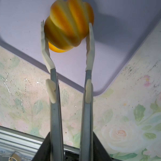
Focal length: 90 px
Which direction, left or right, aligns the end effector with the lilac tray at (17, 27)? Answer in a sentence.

It's left for the lilac tray at (17, 27).

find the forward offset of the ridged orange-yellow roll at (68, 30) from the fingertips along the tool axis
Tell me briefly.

Around 3 inches forward.

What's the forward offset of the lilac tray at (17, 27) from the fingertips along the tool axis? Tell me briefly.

Close to 6 inches.

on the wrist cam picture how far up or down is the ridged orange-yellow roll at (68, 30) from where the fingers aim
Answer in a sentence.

Go 4 inches up.

